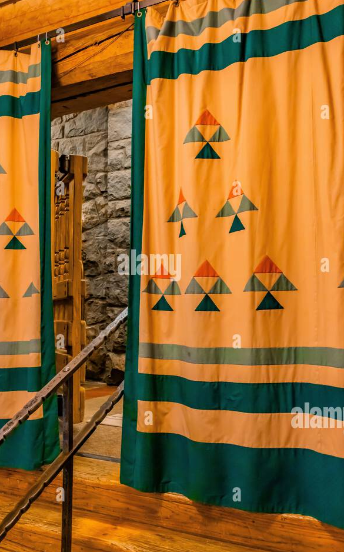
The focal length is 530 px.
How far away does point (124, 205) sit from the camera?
5150mm

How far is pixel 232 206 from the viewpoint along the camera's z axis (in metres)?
2.10

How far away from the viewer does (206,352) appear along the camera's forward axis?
2083mm

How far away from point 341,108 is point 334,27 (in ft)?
0.98

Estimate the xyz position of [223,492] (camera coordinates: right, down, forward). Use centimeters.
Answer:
(20, 83, 203)

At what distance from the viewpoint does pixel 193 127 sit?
218cm

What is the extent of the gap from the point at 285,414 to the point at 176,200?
951 mm

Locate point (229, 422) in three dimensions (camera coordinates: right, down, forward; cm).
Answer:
(22, 56, 203)

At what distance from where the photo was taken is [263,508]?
1947 mm

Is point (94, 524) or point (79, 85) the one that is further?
point (79, 85)

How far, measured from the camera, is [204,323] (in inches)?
82.5

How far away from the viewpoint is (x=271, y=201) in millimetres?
2053

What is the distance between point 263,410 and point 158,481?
21.7 inches

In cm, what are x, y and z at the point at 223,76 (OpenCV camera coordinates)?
(21, -80, 217)

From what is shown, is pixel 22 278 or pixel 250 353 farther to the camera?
pixel 22 278

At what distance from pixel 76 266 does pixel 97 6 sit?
1555 millimetres

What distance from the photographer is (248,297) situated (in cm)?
202

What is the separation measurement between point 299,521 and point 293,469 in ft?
0.64

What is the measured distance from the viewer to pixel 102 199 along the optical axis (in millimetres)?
5280

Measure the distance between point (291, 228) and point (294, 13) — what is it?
0.80 meters

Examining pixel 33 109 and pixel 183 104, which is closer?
pixel 183 104
